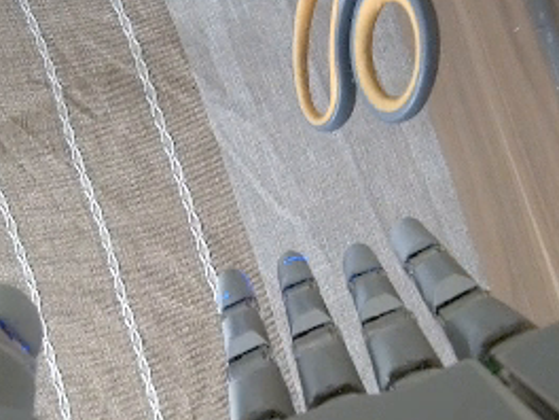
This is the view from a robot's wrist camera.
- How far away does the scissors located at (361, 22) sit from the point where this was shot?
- 215 mm
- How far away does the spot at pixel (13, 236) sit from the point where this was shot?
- 568 mm
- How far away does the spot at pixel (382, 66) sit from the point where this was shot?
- 541 mm
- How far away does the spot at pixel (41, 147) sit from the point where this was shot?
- 577 mm
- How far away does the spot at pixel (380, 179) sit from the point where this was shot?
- 522 mm
